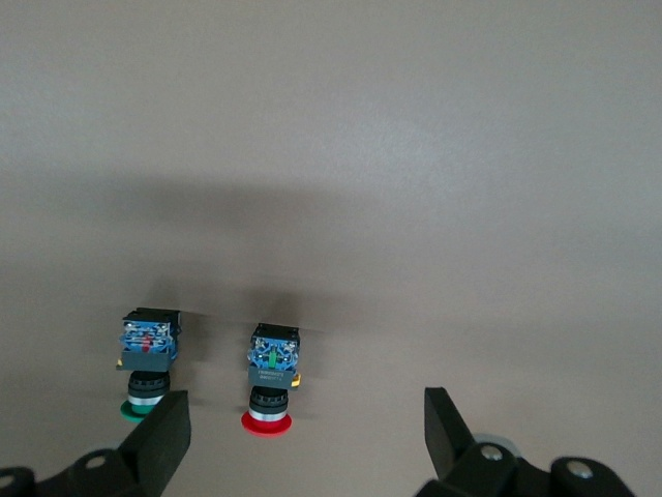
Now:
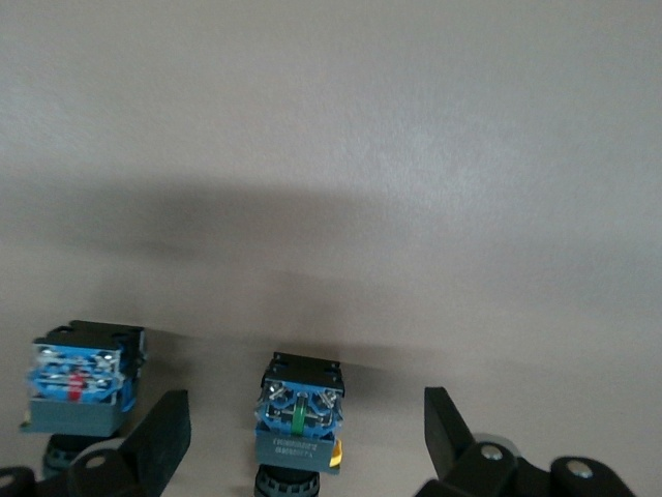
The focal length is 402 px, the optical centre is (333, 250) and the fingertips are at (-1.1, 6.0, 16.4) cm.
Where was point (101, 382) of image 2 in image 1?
[160, 341]
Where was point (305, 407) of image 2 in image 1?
[276, 352]
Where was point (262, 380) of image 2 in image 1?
[251, 336]
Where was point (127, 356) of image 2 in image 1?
[173, 326]
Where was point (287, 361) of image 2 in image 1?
[265, 327]
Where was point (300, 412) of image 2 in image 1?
[273, 355]
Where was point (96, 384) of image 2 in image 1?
[157, 342]
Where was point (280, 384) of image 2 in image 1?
[261, 339]
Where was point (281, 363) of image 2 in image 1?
[262, 329]
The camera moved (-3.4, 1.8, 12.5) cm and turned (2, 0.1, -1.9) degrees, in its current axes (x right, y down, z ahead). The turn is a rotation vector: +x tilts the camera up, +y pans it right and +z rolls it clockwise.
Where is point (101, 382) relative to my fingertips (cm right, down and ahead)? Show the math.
Match in image 1: (160, 341)
Lens distortion: small
Without the rotation = (160, 341) rotated by (-2, -0.1, 1.9) degrees = (155, 350)
Shift in x = 155 - 101 = 54 px
Pixels from centre = 155 - 333 = -178 px
Depth = (focal length * move right - pixels from centre * move ahead) / shift = (402 * (-3.4) - (-178) * 12.5) / 54 = (-1366.8 - (-2225)) / 54 = 858.2 / 54 = 15.9 cm
Right of the camera = (x - centre x) * depth / focal length = (101 - 333) * 15.9 / 402 = -9.2 cm
Down from the camera = (y - centre y) * depth / focal length = (382 - 250) * 15.9 / 402 = 5.2 cm
Offset = (right, down, depth) - fingertips = (-9.2, 5.2, 15.9) - (-1.1, 6.0, 16.4) = (-8.1, -0.8, -0.5) cm
Between the fingers? no
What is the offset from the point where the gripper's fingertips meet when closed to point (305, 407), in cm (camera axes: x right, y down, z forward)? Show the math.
Match in image 1: (276, 352)
Lens distortion: small
Without the rotation = (276, 352) rotated by (-2, -0.1, 1.9) degrees = (271, 365)
Shift in y = 365 - 407 = -42 px
Pixels from centre = 365 - 250 = 115 px
Depth = (focal length * move down - pixels from centre * move ahead) / shift = (402 * 1.8 - 115 * 12.5) / (-42) = (723.6 - 1437.5) / (-42) = -713.9 / (-42) = 17.0 cm
Right of the camera = (x - centre x) * depth / focal length = (305 - 333) * 17.0 / 402 = -1.2 cm
Down from the camera = (y - centre y) * depth / focal length = (407 - 250) * 17.0 / 402 = 6.6 cm
Offset = (right, down, depth) - fingertips = (-1.2, 6.6, 17.0) - (-1.1, 6.0, 16.4) = (-0.1, 0.6, 0.6) cm
Between the fingers? maybe
